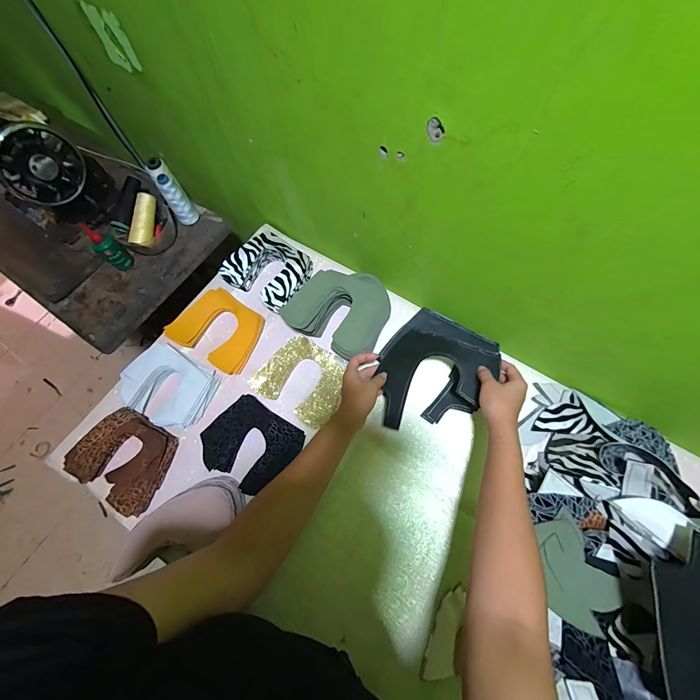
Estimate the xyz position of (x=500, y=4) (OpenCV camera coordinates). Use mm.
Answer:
(109, -251, 233)

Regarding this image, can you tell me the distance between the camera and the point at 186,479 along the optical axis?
542 mm

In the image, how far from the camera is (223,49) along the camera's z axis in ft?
1.37

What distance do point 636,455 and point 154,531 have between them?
738mm

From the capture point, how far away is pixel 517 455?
1.294 ft

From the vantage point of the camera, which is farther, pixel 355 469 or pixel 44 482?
pixel 44 482

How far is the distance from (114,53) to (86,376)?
1.37m

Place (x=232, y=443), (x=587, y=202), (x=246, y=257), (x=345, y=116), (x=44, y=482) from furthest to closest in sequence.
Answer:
(x=44, y=482) > (x=246, y=257) > (x=232, y=443) > (x=345, y=116) > (x=587, y=202)

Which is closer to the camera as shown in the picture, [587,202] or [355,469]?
[587,202]

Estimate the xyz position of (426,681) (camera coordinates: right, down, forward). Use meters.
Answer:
(0.102, 0.444, 0.429)

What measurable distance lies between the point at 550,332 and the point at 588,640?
40.4 centimetres

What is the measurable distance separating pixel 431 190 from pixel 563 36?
18.0 cm

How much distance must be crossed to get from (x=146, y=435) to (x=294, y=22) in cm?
61.0

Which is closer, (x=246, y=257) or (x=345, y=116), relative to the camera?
(x=345, y=116)

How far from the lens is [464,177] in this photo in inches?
14.18

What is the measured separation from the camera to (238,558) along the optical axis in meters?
0.33

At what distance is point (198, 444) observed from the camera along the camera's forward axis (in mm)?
558

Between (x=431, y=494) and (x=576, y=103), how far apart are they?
505 millimetres

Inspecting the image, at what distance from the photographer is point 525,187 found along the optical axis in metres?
0.33

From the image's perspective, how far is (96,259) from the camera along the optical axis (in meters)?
0.71

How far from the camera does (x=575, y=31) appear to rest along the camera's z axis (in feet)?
0.73

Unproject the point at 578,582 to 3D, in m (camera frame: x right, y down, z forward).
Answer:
(0.310, 0.316, 0.434)

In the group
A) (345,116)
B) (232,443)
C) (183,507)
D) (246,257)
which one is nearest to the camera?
(345,116)
